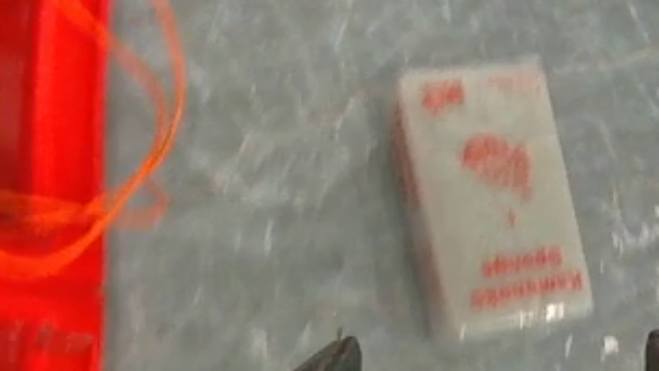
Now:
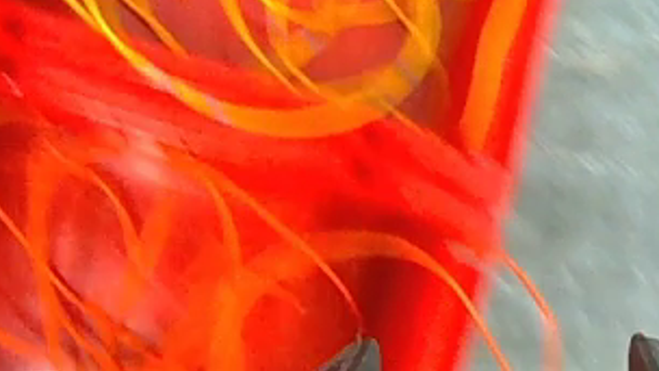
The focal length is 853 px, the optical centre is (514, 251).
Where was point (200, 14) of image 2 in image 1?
out of view
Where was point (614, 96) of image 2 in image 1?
out of view
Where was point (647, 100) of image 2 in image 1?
out of view
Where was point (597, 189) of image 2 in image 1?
out of view
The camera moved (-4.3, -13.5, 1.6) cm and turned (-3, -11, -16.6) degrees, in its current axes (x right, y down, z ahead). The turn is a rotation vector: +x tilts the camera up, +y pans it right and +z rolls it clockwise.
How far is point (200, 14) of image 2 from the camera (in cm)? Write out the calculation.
Same point in image 1: out of view, so can't triangulate
Depth by eye ≈ 28.4 cm
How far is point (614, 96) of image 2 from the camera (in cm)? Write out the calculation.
Same point in image 1: out of view, so can't triangulate
Depth by eye ≈ 33.8 cm
